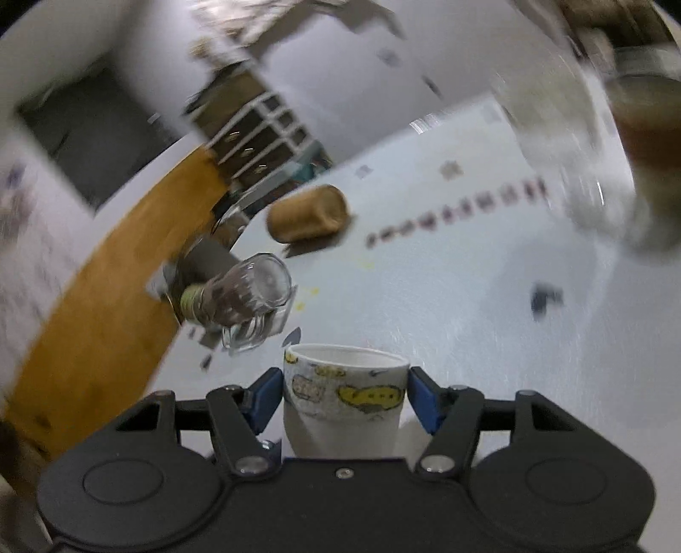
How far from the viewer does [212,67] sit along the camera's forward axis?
0.959 meters

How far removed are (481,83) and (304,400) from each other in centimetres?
121.4

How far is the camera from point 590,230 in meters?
0.191

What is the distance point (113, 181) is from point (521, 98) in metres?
1.540

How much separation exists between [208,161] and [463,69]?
1282mm

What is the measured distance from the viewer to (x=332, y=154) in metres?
1.303

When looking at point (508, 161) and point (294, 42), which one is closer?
point (508, 161)

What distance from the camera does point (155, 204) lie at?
117.9 cm

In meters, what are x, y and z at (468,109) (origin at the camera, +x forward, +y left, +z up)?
(0.492, -0.227, 0.351)

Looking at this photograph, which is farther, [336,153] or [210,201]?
[210,201]

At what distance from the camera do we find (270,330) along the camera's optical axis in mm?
388

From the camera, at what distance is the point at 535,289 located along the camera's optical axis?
0.198 metres

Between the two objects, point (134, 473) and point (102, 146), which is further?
point (102, 146)

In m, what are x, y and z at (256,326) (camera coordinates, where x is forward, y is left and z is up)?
(0.417, 0.124, -0.042)

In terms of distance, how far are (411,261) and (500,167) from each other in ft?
0.530

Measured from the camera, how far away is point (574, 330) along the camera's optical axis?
0.525ft

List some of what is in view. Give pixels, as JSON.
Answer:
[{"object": "stemmed glass", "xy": [588, 187]}, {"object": "brown cup", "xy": [651, 123]}]

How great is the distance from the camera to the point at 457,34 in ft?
2.491
